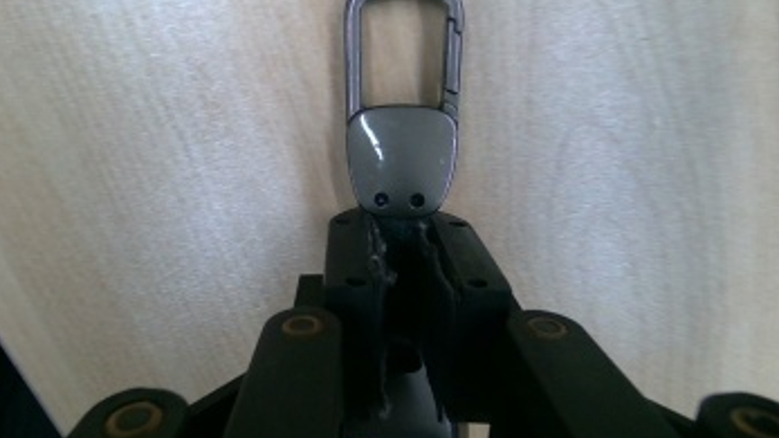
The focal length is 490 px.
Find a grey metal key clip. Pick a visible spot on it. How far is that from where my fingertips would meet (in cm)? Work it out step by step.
Where the fingertips would meet: at (394, 261), depth: about 11.2 cm
Grey metal key clip: at (400, 138), depth: about 8.2 cm
Forward = object depth - fingertip depth = 8.2 - 11.2 = -3.0 cm
Right of the fingertips: about -0.1 cm
Down from the fingertips: about -2.3 cm
Straight-line distance = sqrt(forward^2 + right^2 + down^2) = sqrt((-3.0)^2 + (-0.1)^2 + (-2.3)^2) = 3.8 cm
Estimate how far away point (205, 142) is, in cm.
10.0
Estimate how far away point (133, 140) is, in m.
0.100
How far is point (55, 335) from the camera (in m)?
0.115
